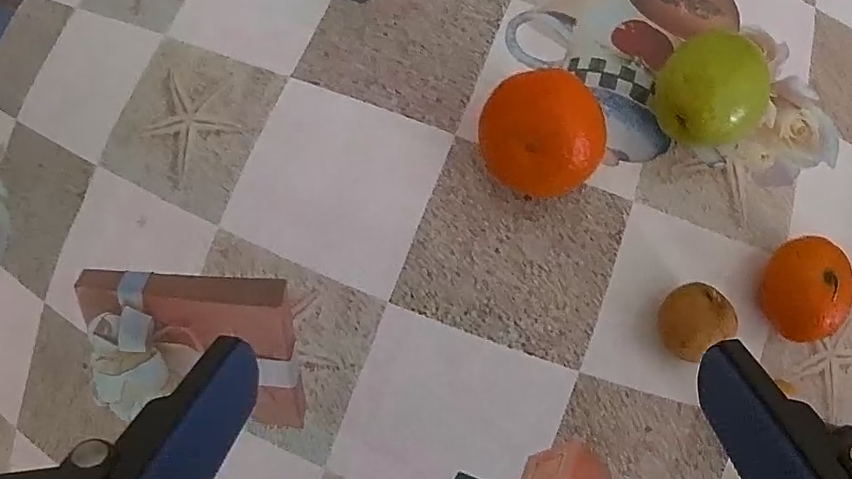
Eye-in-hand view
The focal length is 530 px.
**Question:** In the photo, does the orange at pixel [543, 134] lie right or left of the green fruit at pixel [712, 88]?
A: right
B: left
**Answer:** B: left

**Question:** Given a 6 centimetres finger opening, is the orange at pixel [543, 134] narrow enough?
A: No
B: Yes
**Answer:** B: Yes

